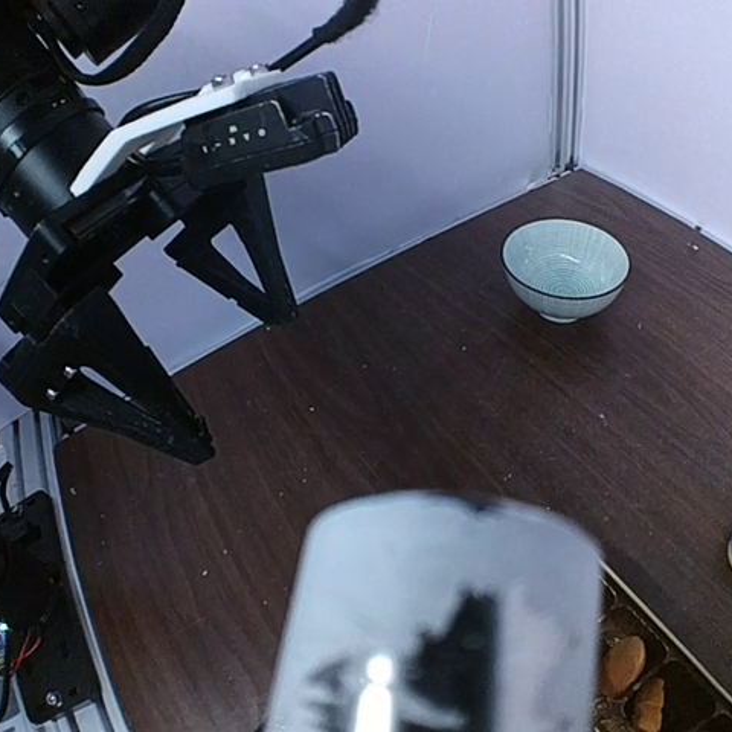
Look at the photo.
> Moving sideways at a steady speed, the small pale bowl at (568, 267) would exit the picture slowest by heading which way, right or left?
left
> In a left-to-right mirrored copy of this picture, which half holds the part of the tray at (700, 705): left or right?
left
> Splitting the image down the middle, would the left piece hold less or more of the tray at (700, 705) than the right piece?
less
